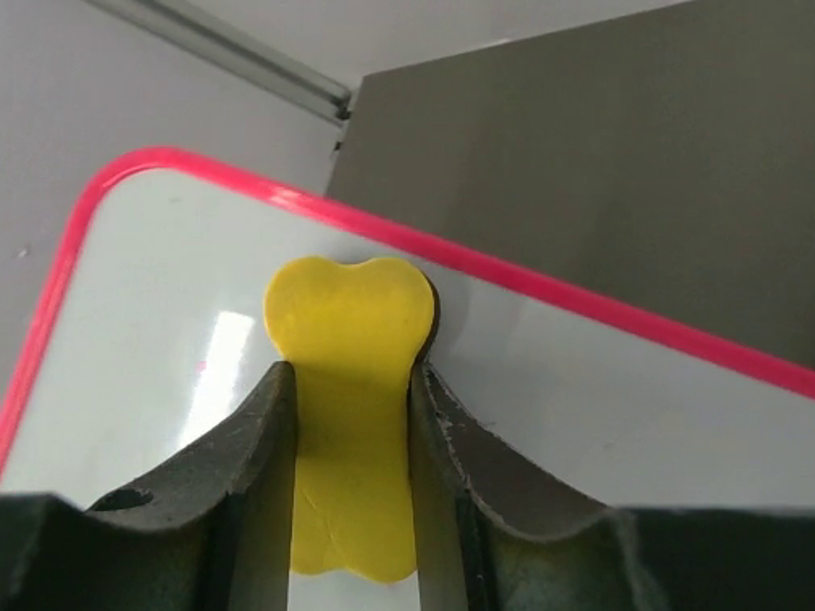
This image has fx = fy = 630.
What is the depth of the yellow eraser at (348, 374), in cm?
14.5
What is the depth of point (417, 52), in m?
0.461
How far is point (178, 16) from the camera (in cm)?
51.4
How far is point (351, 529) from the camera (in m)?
0.144
